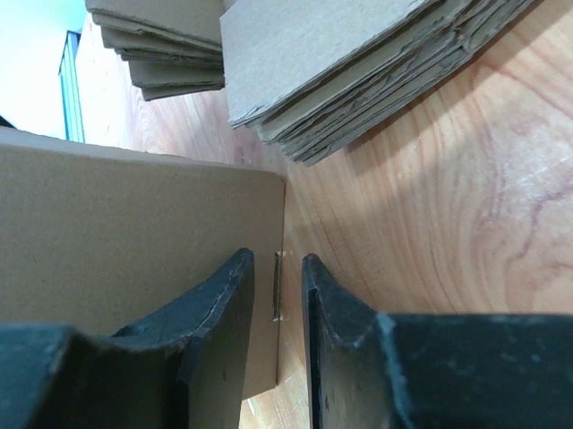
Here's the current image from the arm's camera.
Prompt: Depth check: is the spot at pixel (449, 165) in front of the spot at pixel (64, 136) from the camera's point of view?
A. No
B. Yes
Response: B

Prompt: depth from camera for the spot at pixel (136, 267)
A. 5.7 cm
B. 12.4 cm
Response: B

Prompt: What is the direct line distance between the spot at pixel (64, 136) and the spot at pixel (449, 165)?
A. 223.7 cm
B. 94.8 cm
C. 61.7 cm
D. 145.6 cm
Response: C

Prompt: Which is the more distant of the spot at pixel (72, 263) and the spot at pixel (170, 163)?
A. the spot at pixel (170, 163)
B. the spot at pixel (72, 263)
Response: A

